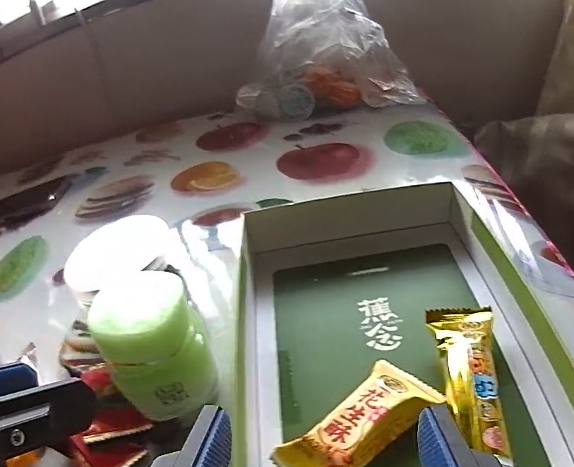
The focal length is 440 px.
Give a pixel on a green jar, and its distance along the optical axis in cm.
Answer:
(154, 342), 18.3 cm

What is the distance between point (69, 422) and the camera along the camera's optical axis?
0.404 feet

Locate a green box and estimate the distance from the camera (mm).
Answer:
(493,260), 230 mm

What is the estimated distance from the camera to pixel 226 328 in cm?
26.0

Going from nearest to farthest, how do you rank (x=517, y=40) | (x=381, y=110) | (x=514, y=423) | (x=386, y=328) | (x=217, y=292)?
(x=514, y=423), (x=386, y=328), (x=217, y=292), (x=381, y=110), (x=517, y=40)

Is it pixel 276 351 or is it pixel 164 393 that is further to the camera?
pixel 276 351

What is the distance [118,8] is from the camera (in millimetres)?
585

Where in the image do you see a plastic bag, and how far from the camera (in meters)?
[323, 40], 0.469 meters

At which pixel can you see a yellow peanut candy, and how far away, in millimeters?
[356, 441], 160 millimeters

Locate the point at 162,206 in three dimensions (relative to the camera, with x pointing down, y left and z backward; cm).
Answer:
(-2.8, 12.1, -41.0)

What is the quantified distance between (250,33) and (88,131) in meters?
0.308

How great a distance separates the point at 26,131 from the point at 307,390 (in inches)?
27.48

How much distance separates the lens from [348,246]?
29.7 cm

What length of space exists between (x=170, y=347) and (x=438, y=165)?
288 millimetres

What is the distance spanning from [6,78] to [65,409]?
727mm

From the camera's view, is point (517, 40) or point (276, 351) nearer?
point (276, 351)

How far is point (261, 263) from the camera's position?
298mm

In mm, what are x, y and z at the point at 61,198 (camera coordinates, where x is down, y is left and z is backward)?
(-52, 282, -495)

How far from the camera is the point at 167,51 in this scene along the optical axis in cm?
61.7

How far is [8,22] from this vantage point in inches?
23.10

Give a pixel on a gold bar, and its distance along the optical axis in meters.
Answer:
(469, 380), 0.167 meters

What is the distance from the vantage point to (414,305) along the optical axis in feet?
0.794
